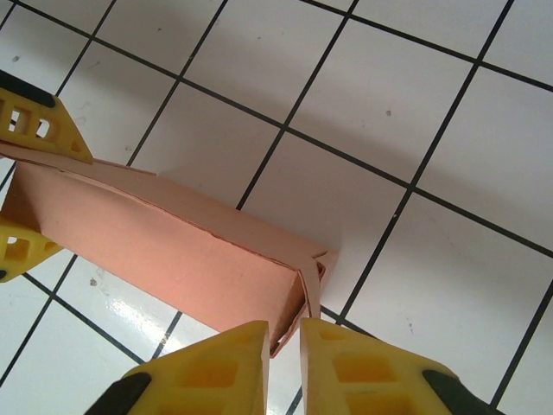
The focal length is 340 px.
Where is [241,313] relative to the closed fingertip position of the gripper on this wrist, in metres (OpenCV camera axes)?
(-0.015, 0.004, 0.034)

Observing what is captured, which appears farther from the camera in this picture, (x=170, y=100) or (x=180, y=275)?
(x=170, y=100)

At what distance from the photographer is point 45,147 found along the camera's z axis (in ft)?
0.505

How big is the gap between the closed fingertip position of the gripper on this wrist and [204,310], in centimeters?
5.0

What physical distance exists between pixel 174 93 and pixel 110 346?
0.201 m

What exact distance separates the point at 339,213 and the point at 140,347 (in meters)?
0.173

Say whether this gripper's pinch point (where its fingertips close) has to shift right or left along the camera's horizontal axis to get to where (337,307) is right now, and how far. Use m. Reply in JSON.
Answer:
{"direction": "right", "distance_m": 0.039}

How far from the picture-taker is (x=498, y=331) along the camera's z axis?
20.6cm

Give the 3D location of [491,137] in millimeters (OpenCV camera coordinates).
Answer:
(143, -49, 225)

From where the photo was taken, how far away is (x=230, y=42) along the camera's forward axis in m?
0.274

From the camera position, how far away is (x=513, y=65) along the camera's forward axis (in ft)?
0.754

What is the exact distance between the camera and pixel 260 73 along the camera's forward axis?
264 millimetres

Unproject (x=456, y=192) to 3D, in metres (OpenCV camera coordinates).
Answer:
(0.119, -0.012, 0.224)

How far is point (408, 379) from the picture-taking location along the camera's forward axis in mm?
60

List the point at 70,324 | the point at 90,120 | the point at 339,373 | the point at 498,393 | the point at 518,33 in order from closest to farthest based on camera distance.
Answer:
the point at 339,373 → the point at 498,393 → the point at 518,33 → the point at 70,324 → the point at 90,120

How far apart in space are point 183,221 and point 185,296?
3.0 centimetres

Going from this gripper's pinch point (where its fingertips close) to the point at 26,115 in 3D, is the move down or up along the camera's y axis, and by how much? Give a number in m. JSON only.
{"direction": "up", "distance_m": 0.076}

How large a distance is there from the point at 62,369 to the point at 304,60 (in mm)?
298

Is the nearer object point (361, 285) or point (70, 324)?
point (361, 285)

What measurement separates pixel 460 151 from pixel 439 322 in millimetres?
112

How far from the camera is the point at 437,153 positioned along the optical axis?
0.755 ft

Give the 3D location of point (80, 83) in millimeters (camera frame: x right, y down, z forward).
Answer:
(-171, -112, 296)

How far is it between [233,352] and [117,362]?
0.222 m

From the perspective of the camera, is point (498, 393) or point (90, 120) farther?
point (90, 120)

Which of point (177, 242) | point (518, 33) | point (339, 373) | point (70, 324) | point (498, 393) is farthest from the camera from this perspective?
point (70, 324)

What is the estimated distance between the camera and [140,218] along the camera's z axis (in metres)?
0.140

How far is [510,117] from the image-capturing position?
225 millimetres
